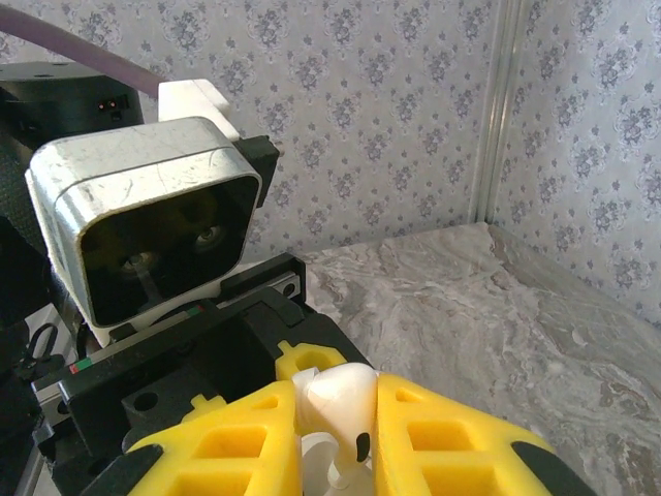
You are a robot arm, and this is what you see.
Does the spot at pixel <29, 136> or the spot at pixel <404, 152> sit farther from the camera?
the spot at pixel <404, 152>
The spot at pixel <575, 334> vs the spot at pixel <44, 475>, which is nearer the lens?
the spot at pixel <44, 475>
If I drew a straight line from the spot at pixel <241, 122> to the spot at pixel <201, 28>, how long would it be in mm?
about 138 millimeters
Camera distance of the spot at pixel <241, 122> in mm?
about 632 millimeters
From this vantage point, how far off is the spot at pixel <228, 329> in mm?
about 125 millimeters
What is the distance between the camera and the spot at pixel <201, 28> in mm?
about 562 millimeters
